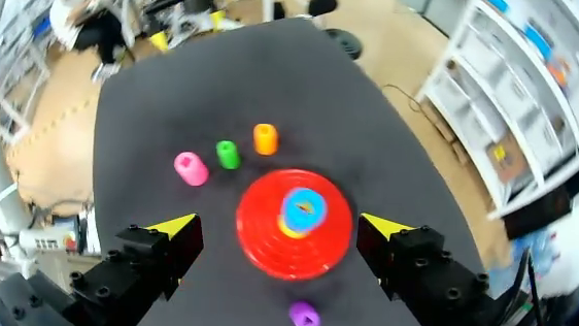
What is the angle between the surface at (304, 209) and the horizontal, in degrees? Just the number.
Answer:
15
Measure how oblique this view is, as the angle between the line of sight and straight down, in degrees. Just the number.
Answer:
25
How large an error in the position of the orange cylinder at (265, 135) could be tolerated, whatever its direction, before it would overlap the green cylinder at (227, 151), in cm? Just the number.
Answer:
3.3
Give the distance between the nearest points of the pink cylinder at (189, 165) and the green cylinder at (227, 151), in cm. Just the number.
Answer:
2.3
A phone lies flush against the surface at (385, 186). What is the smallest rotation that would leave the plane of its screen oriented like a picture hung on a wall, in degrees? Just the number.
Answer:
90
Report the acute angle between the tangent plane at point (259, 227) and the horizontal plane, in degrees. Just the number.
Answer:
3
